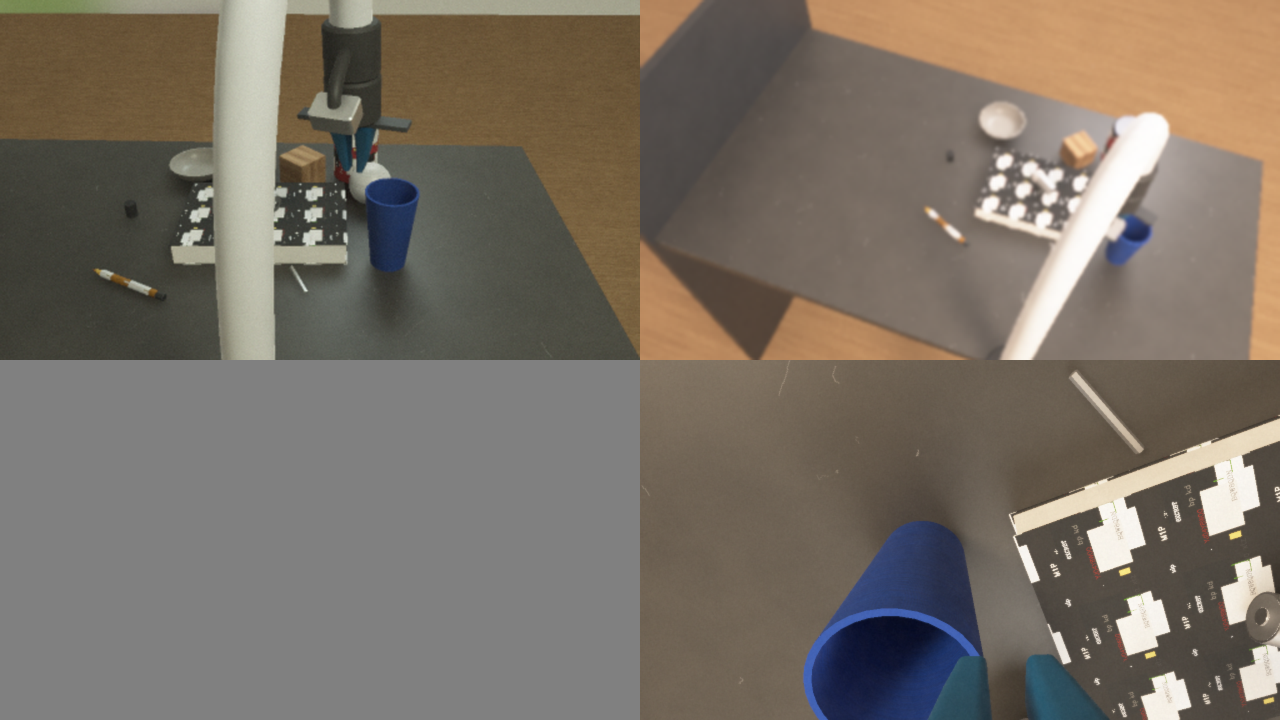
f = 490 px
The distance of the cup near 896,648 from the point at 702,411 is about 15.9 cm.
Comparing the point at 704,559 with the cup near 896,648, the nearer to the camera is the cup near 896,648.
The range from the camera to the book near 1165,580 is 24.9 cm.
